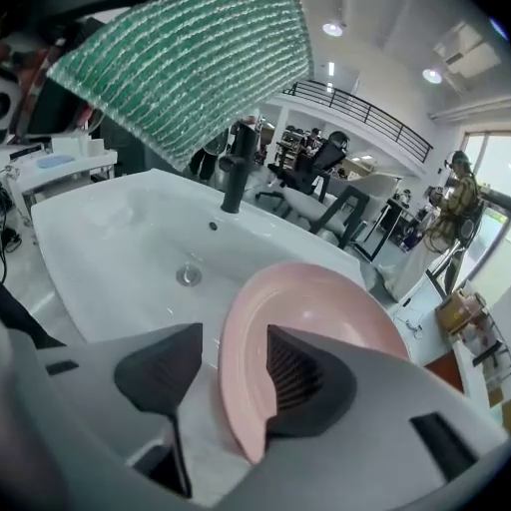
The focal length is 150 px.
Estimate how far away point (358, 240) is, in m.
1.787
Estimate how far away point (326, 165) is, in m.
1.354
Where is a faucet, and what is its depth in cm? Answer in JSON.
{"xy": [242, 160], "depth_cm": 26.9}
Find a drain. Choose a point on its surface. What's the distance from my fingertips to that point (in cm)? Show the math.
Where the fingertips would meet: at (227, 321), depth: about 10.7 cm
Drain: at (189, 275), depth: about 32.5 cm
Forward = object depth - fingertip depth = 32.5 - 10.7 = 21.8 cm
Right of the fingertips: about -10.1 cm
Down from the fingertips: about 0.3 cm
Total distance = sqrt(forward^2 + right^2 + down^2) = sqrt(21.8^2 + (-10.1)^2 + 0.3^2) = 24.0 cm
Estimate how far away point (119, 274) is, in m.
0.280
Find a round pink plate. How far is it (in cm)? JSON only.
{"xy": [294, 295], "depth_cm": 15.3}
